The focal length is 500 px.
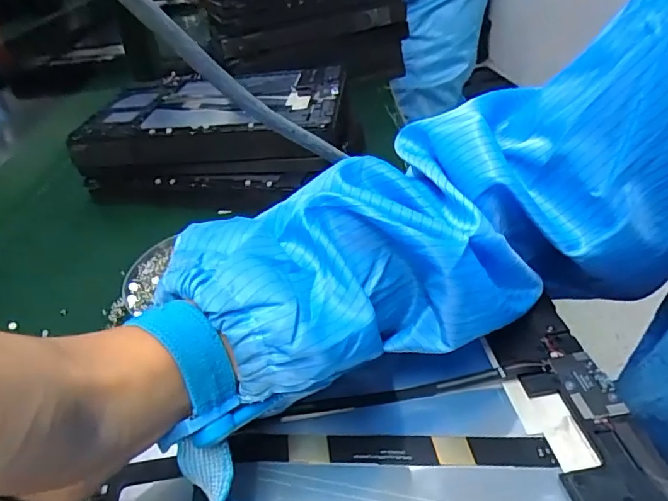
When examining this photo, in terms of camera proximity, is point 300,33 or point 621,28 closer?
point 621,28

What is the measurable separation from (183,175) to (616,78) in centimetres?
35.5

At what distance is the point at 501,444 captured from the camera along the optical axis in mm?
221

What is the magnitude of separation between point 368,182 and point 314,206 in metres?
0.04

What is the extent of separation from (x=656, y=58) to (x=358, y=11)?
1.600ft

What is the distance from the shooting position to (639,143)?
0.722 feet

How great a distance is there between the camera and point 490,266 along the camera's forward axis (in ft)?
0.82

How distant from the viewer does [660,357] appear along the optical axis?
0.830 feet

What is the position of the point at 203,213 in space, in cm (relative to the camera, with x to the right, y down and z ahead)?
(-12.0, -3.5, 46.6)

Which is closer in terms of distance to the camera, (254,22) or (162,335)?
(162,335)

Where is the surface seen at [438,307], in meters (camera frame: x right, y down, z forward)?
(0.047, 0.026, 0.227)

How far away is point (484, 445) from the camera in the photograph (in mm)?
221

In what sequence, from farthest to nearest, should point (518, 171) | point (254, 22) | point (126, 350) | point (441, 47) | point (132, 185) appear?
1. point (441, 47)
2. point (254, 22)
3. point (132, 185)
4. point (518, 171)
5. point (126, 350)

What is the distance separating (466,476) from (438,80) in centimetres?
105.5

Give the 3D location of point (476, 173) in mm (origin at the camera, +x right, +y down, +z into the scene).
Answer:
(69, -38, 246)

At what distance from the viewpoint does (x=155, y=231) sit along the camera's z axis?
19.59 inches

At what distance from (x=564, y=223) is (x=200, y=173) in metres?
0.32

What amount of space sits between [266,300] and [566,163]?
15.8cm

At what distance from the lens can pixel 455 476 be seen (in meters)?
0.21

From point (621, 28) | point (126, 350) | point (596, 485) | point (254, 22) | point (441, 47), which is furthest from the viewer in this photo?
point (441, 47)

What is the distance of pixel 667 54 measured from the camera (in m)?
0.20

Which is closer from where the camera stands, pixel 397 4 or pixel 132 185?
pixel 132 185

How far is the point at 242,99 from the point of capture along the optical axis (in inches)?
8.76
